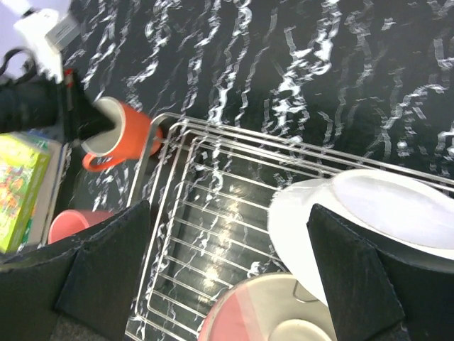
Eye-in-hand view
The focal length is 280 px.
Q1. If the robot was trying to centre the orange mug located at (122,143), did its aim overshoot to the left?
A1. no

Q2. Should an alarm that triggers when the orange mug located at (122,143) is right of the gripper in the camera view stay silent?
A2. yes

